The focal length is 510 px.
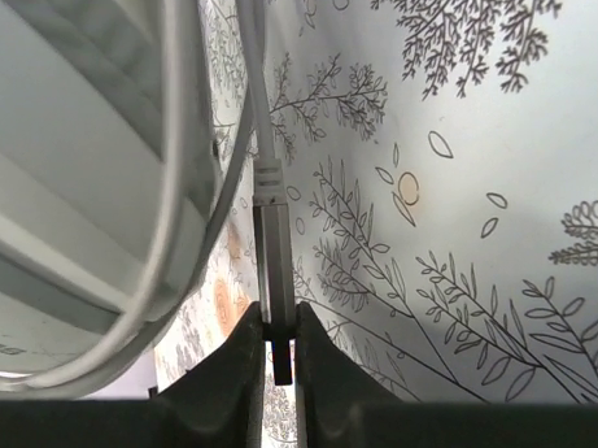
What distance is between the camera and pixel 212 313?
0.315 meters

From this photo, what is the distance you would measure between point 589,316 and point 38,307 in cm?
9.1

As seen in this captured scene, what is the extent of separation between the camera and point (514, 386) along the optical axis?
9.1cm

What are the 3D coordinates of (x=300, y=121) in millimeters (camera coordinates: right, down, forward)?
(0, -32, 161)

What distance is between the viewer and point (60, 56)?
2.94 inches

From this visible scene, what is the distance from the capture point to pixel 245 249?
0.230m

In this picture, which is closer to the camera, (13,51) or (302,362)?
(13,51)

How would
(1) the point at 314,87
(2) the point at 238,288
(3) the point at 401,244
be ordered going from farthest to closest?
(2) the point at 238,288, (1) the point at 314,87, (3) the point at 401,244

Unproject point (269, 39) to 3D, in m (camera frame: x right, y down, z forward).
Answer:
(-0.010, -0.062, 0.175)

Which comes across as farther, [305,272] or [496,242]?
[305,272]

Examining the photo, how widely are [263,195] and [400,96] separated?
0.039 meters

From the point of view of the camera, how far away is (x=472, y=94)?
0.092m

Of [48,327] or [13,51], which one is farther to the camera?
[48,327]

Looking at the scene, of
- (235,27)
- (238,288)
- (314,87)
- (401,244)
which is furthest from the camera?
(238,288)

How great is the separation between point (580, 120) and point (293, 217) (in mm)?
110

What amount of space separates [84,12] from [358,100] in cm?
6.9

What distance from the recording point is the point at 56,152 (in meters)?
0.076

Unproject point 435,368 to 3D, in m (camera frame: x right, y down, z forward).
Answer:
(0.030, 0.032, 0.112)

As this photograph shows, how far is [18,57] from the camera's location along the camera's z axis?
0.071 m

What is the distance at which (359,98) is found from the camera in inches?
5.00

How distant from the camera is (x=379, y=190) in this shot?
124mm

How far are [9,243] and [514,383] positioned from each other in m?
0.090
